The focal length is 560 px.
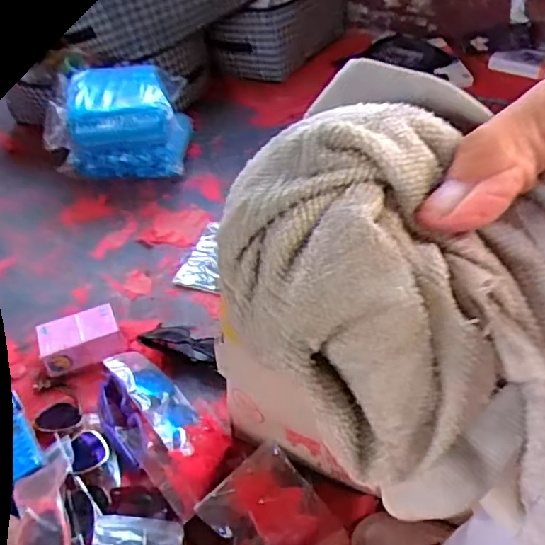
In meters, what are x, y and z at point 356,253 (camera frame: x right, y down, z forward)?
(0.020, -0.004, 0.133)

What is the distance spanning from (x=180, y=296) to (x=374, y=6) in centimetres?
105.6

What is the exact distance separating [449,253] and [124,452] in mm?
596

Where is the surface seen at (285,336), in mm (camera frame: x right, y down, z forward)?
(3, 16, 141)

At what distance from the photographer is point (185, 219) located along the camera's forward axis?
100.3 cm

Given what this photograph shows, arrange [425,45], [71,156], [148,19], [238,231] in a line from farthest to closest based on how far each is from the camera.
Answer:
[425,45], [148,19], [71,156], [238,231]

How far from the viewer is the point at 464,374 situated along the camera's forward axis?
14.0cm

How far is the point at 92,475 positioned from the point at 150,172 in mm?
611

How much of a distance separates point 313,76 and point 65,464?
0.948 m

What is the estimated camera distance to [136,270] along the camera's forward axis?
920mm

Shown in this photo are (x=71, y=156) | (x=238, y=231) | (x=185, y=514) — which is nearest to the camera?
(x=238, y=231)

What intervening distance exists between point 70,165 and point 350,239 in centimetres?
103.1

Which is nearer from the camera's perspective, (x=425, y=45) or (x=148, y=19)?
(x=148, y=19)

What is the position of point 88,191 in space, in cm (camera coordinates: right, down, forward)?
(-35.6, -15.7, 108.7)

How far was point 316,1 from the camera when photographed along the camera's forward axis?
4.450ft

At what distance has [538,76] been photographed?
4.486 feet

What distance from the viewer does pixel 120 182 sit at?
1103mm

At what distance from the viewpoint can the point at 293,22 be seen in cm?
136.6

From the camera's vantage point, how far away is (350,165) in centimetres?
14.7

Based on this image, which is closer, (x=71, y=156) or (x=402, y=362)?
(x=402, y=362)

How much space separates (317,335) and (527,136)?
0.079 m

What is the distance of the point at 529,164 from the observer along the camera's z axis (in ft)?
0.490

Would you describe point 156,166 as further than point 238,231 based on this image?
Yes
